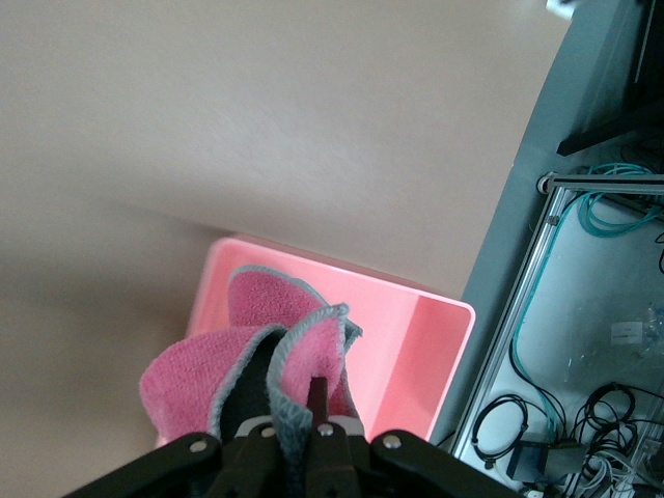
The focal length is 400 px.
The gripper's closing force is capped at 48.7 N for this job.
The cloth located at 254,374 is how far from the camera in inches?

about 6.5 inches

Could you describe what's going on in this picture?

A dark gripper at the bottom of the view is at a pink and grey cloth, which is partly over a pink plastic bin. The bin rests on a plain beige surface. To the right there is a metal-framed area with a tangle of black, white and teal cables.

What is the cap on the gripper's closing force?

The closing force is capped at 48.7 N.

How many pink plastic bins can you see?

There is one pink plastic bin.

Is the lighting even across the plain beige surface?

No, it is brighter toward the top and falls into soft shadow at the lower left.

